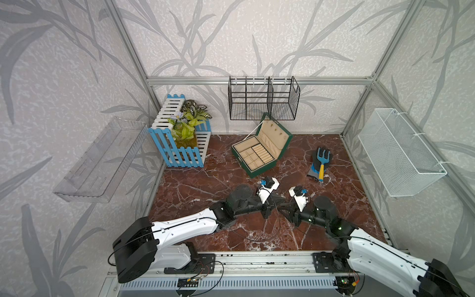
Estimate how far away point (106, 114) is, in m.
0.726
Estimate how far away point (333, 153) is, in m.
1.128
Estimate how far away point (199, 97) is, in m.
1.065
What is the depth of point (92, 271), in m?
0.664
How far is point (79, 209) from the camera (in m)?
0.613
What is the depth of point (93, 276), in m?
0.665
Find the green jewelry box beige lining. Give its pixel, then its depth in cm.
(256, 154), 105.2 cm
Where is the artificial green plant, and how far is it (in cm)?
(183, 123), 89.9 cm
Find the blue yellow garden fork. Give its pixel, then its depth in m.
(323, 159), 1.069 m
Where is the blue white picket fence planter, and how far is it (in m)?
(161, 131), 0.864 m
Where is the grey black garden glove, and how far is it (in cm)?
(313, 173), 103.0 cm
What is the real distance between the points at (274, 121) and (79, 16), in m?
0.866
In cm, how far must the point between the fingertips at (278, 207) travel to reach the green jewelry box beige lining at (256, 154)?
36.2
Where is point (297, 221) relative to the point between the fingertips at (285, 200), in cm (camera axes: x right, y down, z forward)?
4.3, 8.0, -0.2
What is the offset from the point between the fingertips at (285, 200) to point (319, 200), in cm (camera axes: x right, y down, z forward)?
10.9, -1.3, -5.4
